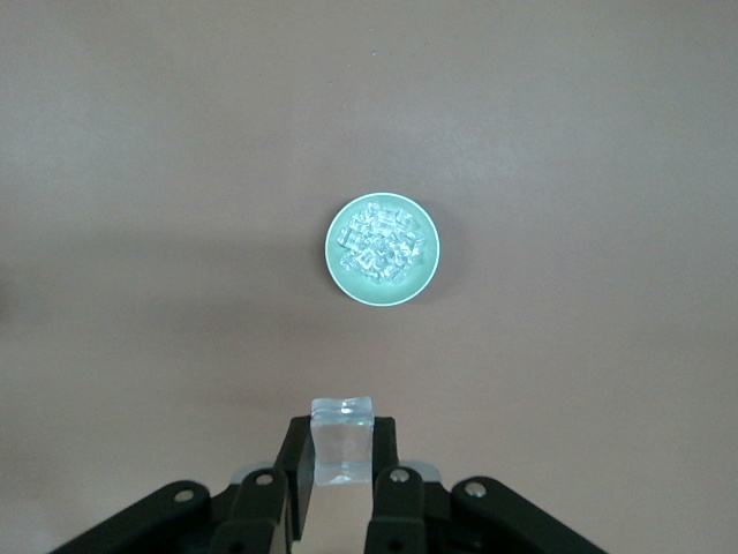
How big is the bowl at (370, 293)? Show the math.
Physical span ≈ 13.5 cm
Opposite edges: (382, 193), (382, 306)
Span in pixels = 306 - 193 = 113 px
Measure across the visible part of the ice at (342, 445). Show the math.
Physical span ≈ 2.9 cm
Opposite edges: (341, 400), (344, 483)
Span in pixels = sqrt((344 - 341)^2 + (483 - 400)^2) = 83 px
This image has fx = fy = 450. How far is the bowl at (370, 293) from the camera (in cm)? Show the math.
Depth = focal length * physical span / span in pixels = 450 * 13.5 / 113 = 53.8 cm
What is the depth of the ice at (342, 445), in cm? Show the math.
Depth = focal length * physical span / span in pixels = 450 * 2.9 / 83 = 15.7 cm
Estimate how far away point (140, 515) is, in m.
0.101
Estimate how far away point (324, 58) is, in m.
0.532
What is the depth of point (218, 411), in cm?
62.7
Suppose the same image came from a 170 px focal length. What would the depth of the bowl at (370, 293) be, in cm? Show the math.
Depth = focal length * physical span / span in pixels = 170 * 13.5 / 113 = 20.3 cm
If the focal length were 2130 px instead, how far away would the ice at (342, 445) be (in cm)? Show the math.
Depth = focal length * physical span / span in pixels = 2130 * 2.9 / 83 = 74.4 cm
